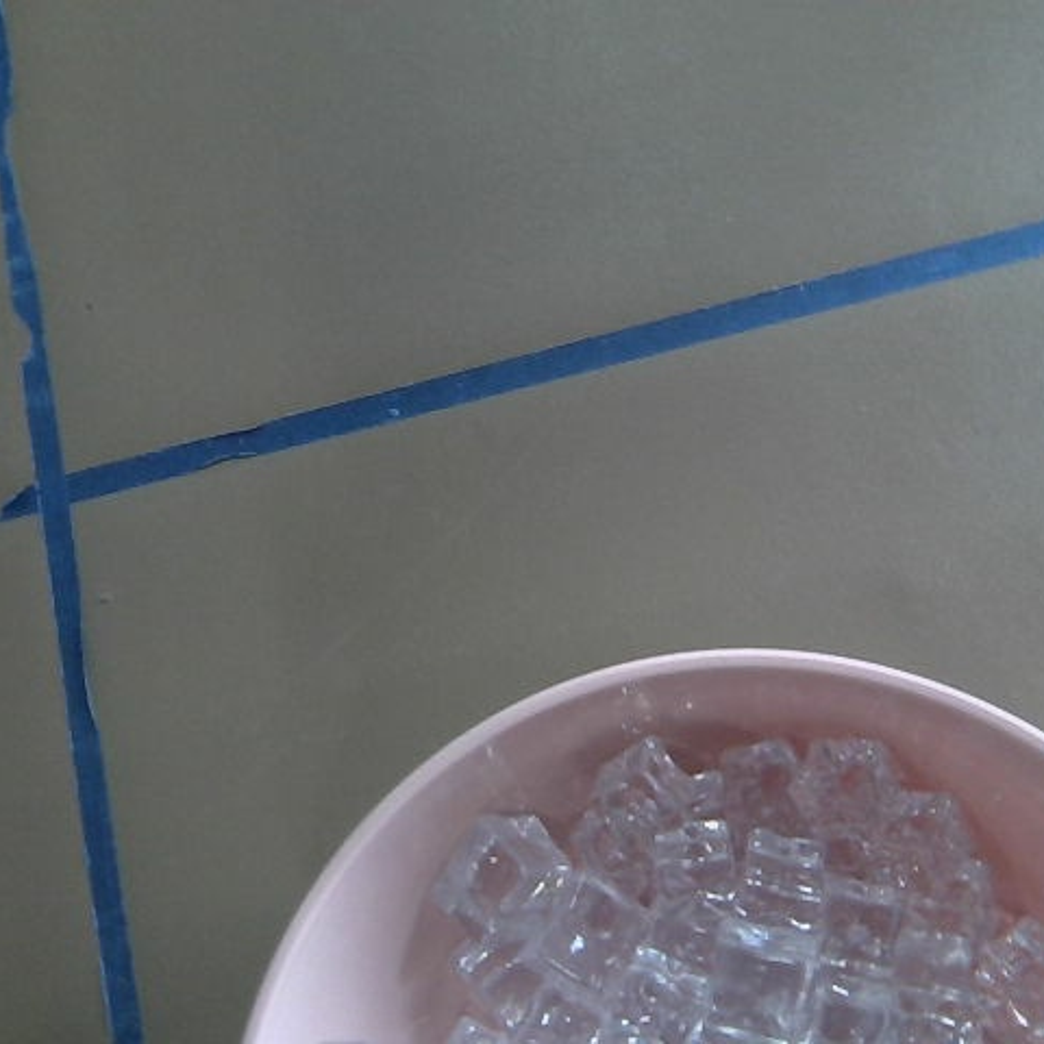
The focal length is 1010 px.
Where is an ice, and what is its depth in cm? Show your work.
Pixel: (507, 864)
Edge pixels: (468, 928), (539, 821)
Size in pixels = √((539 − 468)² + (928 − 821)²) = 128 px
True size ≈ 3.1 cm
Distance = focal length × true size / size in pixels = 1010 × 3.1 / 128 = 24.5 cm
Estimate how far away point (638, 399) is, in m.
0.303
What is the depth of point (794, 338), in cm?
29.9
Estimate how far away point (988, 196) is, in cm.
29.8
